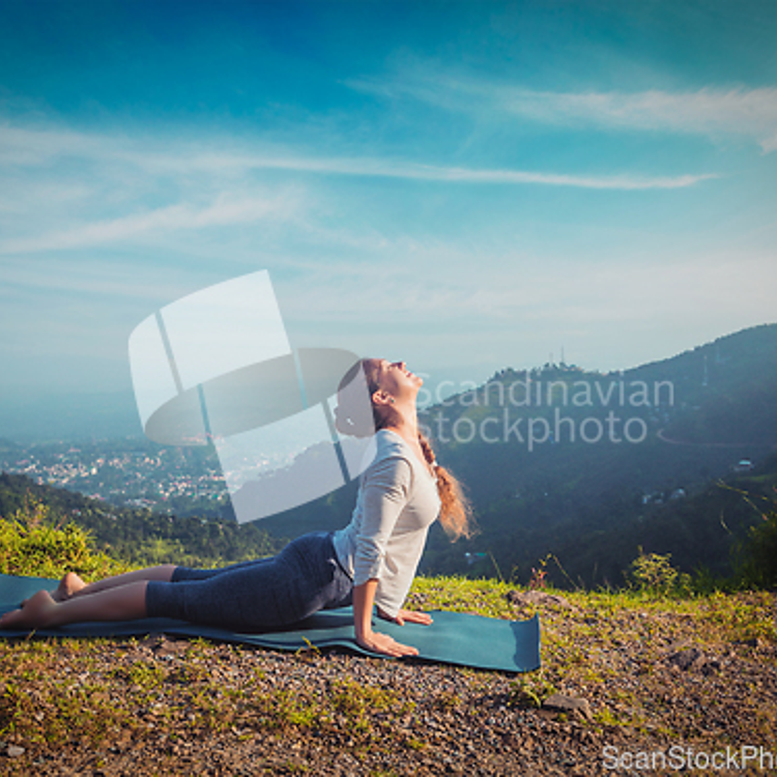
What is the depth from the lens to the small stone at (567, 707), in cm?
233.8
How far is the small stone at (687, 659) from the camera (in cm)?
294.7
